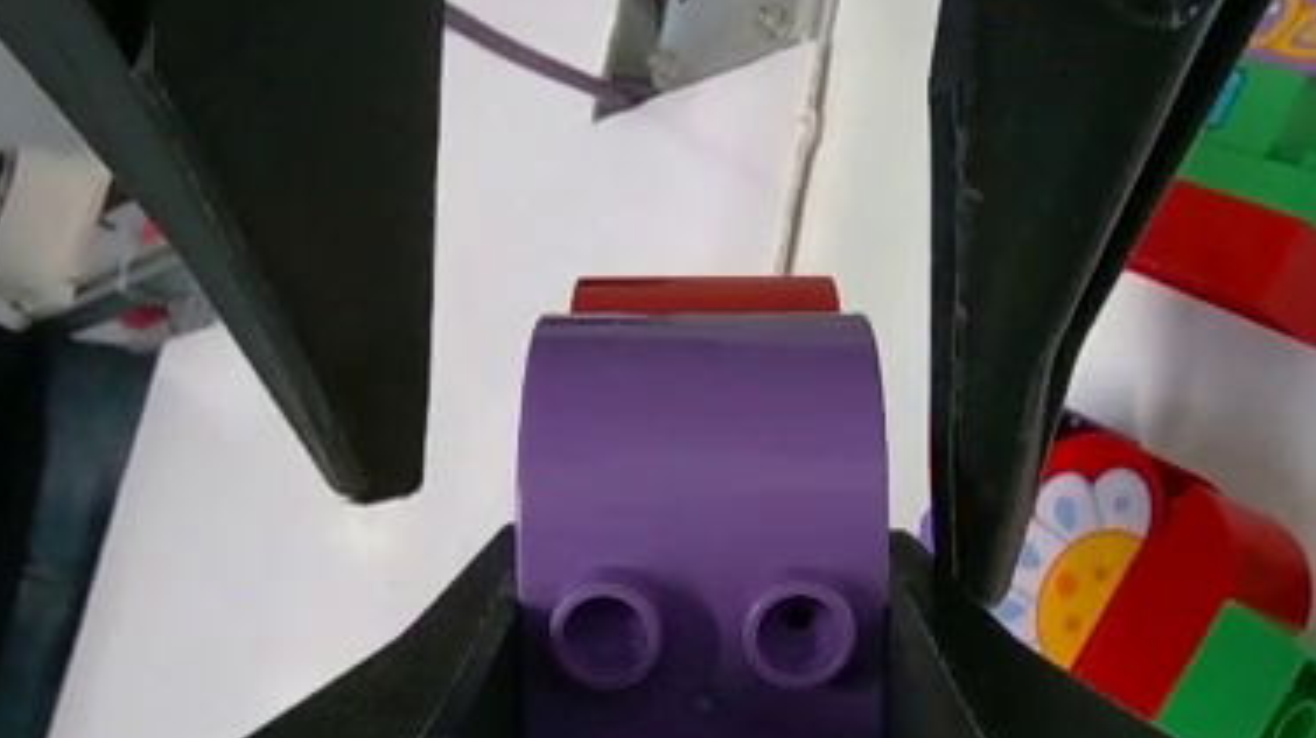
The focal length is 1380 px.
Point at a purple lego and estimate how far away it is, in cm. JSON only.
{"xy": [698, 452], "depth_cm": 11.8}
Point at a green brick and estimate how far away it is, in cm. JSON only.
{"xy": [1282, 113], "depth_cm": 28.2}
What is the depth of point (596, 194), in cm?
53.7
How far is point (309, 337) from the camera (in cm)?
14.6
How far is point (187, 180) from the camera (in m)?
0.13
